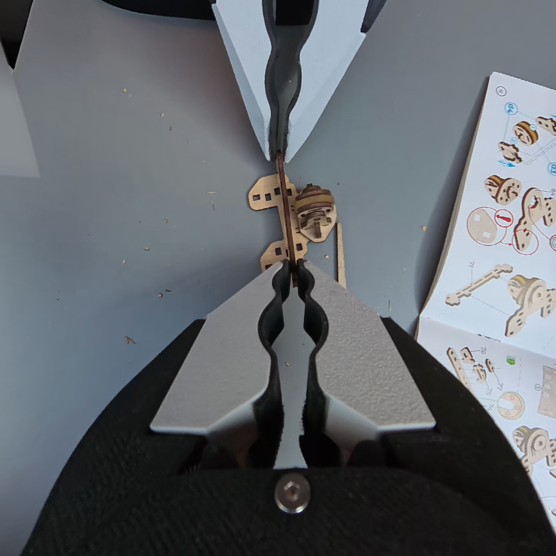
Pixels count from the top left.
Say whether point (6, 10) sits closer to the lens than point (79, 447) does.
no

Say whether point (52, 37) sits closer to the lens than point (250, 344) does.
no

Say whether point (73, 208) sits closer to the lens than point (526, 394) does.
no

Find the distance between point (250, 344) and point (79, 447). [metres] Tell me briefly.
0.044m or so.

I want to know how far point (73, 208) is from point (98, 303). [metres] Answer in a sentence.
My estimate is 0.059m.

